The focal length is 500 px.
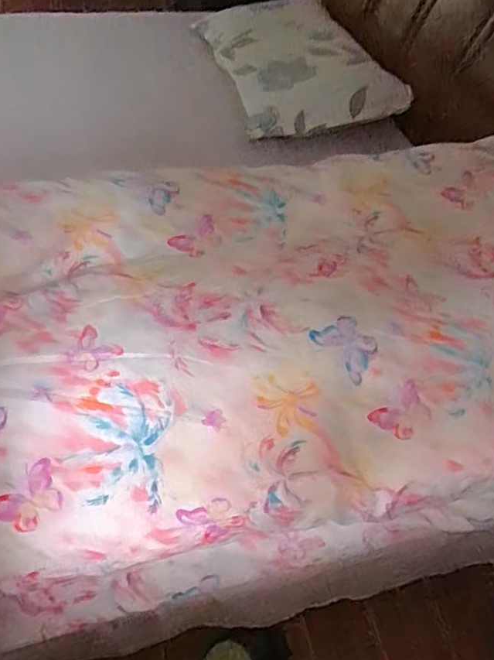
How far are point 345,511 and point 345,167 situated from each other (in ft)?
1.632

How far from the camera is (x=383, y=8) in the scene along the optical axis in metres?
1.331

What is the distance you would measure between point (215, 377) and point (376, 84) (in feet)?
3.090

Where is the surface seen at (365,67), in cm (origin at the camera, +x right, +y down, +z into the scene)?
(27.9, -61.8, 119.0)

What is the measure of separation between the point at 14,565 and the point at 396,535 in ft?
1.533

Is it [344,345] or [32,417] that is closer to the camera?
[32,417]

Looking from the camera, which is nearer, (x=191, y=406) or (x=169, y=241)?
(x=191, y=406)

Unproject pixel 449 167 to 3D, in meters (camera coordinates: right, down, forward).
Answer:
(0.307, -0.246, 0.770)

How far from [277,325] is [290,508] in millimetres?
200

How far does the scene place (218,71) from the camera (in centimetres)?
129.8

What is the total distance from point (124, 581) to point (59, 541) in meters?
0.166

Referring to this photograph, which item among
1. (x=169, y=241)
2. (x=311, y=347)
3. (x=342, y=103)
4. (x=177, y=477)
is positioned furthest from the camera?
(x=342, y=103)

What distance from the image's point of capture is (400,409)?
581mm

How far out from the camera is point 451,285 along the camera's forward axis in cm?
66.6

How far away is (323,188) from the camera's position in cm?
74.5

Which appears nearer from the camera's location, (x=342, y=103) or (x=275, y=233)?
(x=275, y=233)

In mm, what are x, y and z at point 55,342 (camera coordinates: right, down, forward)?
(-213, 14, 553)

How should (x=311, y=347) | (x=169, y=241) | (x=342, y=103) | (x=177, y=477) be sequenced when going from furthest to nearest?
(x=342, y=103) > (x=169, y=241) > (x=311, y=347) > (x=177, y=477)

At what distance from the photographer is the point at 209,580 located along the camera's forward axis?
640 mm

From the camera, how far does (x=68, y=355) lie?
1.776 feet

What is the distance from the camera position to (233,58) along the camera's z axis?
4.477 ft

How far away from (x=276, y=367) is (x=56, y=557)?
295 millimetres

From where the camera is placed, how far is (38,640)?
612 millimetres
